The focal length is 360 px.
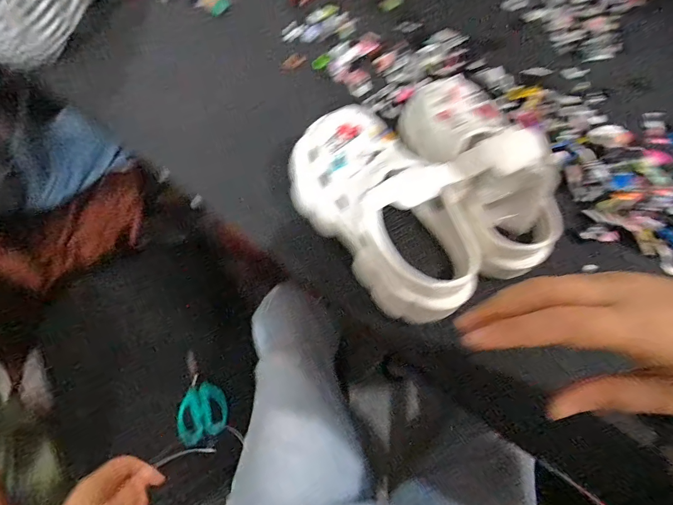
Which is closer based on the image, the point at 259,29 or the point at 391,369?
the point at 391,369

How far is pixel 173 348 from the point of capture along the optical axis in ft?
2.826

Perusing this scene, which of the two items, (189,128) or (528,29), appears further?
(189,128)

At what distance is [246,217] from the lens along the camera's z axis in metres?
0.872

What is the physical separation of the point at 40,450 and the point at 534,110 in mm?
1079

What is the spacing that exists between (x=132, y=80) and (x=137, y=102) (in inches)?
1.74

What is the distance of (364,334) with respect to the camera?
24.32 inches

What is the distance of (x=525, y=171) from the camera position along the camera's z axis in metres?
0.348

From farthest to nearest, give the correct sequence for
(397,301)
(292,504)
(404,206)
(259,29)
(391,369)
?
(259,29), (391,369), (292,504), (397,301), (404,206)

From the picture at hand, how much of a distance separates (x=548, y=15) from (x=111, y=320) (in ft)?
3.509

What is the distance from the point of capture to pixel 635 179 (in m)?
0.479

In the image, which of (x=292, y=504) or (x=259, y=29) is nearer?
(x=292, y=504)

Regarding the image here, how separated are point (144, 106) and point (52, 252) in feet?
1.202

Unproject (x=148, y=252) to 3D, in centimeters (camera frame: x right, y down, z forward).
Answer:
(-44.0, 0.1, 84.7)

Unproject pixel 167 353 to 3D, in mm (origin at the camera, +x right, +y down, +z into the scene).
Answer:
(-399, 239, 856)

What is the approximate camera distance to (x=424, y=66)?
57.8cm

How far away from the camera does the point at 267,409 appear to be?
1.753ft

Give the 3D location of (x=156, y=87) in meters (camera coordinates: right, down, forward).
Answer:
(-0.381, -0.349, 0.769)

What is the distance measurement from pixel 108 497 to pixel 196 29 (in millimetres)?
749

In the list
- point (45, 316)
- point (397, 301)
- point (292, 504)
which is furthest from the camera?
point (45, 316)

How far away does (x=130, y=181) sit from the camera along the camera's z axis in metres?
0.835

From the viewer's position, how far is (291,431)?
50.5 centimetres

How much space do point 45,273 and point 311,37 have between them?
2.308ft
